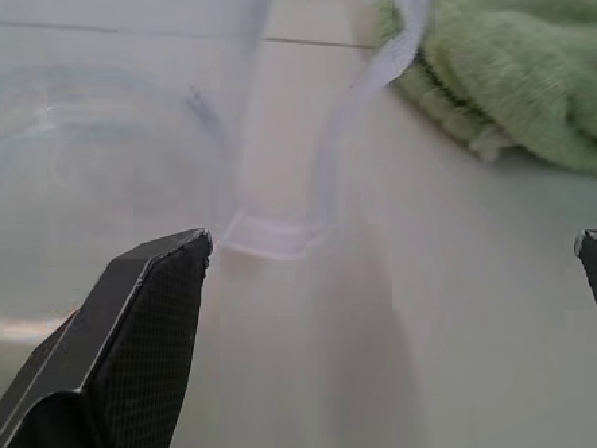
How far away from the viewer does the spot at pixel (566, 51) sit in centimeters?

21.1 cm

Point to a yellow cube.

no yellow cube visible

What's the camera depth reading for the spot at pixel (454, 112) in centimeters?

21.7 cm

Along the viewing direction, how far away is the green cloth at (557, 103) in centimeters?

20.1 cm

